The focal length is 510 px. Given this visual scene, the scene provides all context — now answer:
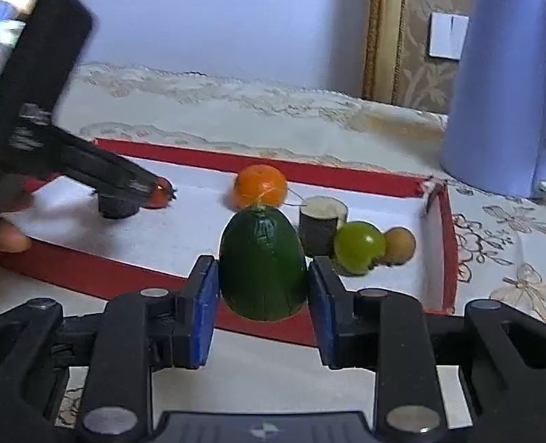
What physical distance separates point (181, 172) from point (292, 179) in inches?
3.98

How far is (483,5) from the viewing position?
456mm

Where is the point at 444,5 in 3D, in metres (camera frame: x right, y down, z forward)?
(0.351, -0.426, 0.936)

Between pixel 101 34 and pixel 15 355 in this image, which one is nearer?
pixel 15 355

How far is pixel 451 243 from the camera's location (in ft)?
1.104

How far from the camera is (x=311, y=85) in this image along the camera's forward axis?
1.144m

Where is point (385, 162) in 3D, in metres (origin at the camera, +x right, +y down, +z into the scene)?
(0.124, -0.063, 0.557)

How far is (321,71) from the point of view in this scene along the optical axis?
3.697ft

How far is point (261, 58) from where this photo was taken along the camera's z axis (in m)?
1.135

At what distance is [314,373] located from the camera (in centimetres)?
26.6

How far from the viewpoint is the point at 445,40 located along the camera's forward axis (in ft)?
3.151

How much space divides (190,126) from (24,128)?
44.2 cm

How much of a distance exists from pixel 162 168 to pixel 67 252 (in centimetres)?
18.7

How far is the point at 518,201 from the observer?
479 mm

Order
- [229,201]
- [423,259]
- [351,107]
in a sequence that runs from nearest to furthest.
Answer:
1. [423,259]
2. [229,201]
3. [351,107]

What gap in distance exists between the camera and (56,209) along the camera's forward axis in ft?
1.337

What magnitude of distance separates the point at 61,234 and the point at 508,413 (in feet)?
1.210

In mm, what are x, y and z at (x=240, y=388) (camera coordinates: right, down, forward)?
(-16, 86, 254)

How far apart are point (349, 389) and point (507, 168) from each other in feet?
1.076

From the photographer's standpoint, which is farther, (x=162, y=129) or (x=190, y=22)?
(x=190, y=22)

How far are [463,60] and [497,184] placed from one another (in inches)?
5.36

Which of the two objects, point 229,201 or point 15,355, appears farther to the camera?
point 229,201

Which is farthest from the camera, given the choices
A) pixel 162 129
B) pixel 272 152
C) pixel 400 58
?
pixel 400 58
